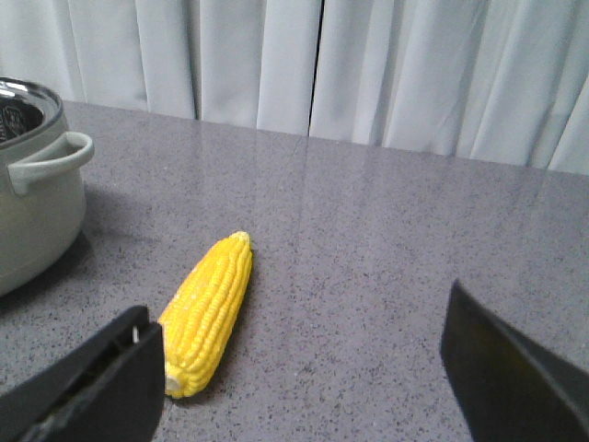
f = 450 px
Distance from camera: which is greater, the surface at (31,232) or the surface at (107,121)?
=> surface at (107,121)
Where along the depth axis is the surface at (124,357), counting from the camera? Answer in centimetres. Number only.
=> 9.4
Could you check if the surface at (437,362) is closer to the camera than 17 centimetres? Write 1 for yes and 0 for no.
=> 0
